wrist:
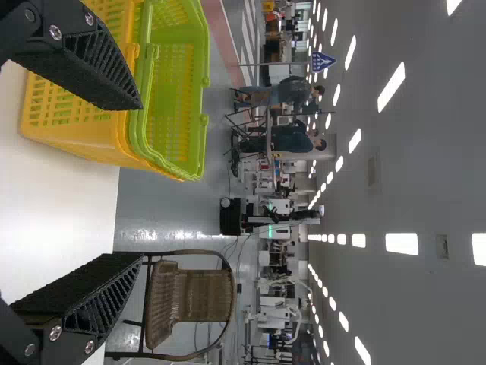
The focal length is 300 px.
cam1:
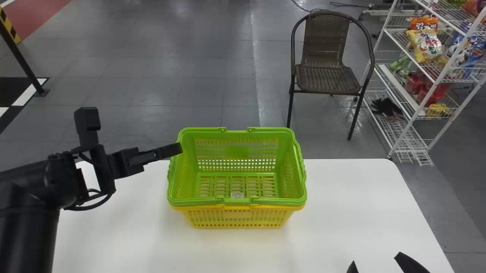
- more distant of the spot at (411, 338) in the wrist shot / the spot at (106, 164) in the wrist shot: spot at (411, 338) in the wrist shot
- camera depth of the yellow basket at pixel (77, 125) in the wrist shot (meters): 0.40
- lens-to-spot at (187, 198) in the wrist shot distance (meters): 3.22
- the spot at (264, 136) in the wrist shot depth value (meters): 5.99
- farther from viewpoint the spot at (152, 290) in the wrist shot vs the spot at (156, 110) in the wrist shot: spot at (152, 290) in the wrist shot
